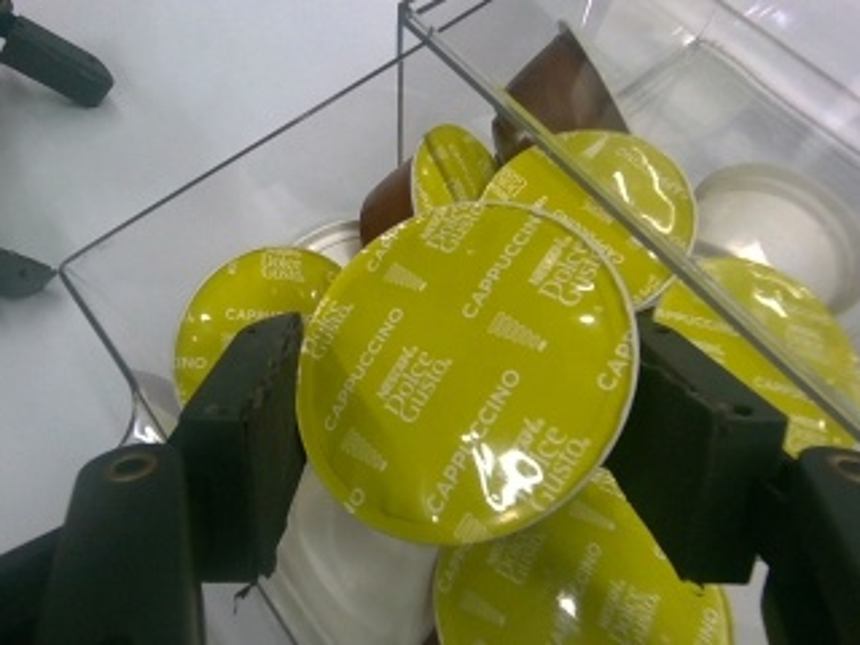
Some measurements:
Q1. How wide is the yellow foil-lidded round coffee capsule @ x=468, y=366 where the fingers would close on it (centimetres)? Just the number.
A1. 4.5

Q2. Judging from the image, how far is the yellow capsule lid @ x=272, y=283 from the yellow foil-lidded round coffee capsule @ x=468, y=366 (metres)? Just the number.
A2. 0.072

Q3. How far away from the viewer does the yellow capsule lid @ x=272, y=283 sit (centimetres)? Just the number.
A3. 13.4

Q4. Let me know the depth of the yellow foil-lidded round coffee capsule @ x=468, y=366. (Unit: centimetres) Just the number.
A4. 7.4

